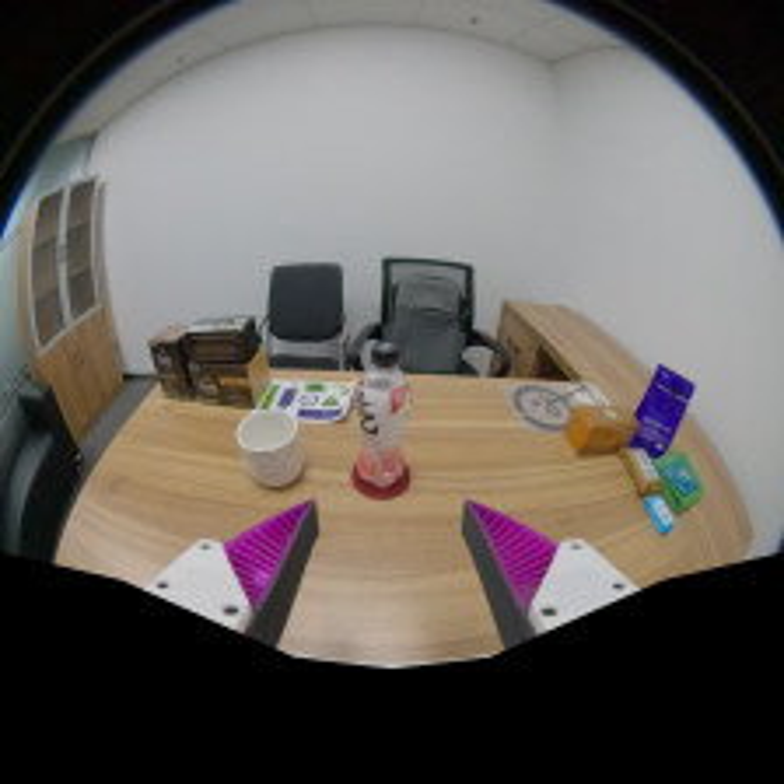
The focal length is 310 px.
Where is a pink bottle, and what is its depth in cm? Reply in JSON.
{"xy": [383, 397], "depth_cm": 34.5}
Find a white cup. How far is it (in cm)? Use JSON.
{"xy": [281, 453], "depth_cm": 37.4}
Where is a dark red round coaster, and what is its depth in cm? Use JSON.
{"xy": [383, 495], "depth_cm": 42.1}
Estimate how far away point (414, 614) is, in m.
0.277
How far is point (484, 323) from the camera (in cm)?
180.4
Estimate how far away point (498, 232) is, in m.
1.503
